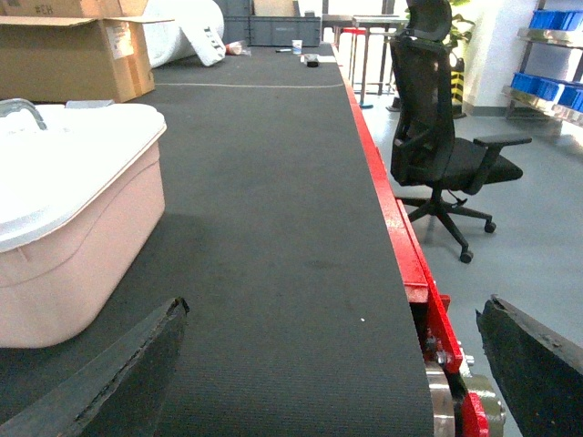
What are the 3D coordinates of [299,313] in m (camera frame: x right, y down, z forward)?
(0.003, 0.095, 0.395)

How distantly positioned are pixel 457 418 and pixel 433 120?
1442mm

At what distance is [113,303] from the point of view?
0.403 metres

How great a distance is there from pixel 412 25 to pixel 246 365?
5.402 feet

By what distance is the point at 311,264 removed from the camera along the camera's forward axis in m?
0.466

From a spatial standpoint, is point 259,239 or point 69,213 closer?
point 69,213

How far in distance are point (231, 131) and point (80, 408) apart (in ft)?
3.083

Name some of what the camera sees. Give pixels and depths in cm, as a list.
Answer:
- box (74, 264): 32.3 cm
- black office chair (437, 147): 159.3 cm

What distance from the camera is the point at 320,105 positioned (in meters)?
1.192

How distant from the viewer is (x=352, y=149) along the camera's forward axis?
0.838m

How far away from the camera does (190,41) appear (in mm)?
1830

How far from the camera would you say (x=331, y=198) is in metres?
0.627

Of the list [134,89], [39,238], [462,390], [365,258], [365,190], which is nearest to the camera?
[39,238]

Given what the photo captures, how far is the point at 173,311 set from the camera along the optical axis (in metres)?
0.096

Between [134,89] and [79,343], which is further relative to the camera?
[134,89]

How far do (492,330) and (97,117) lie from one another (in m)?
0.503

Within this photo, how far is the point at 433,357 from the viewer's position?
396 millimetres

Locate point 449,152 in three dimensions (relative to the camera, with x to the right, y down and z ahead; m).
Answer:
(0.670, -0.321, 1.583)
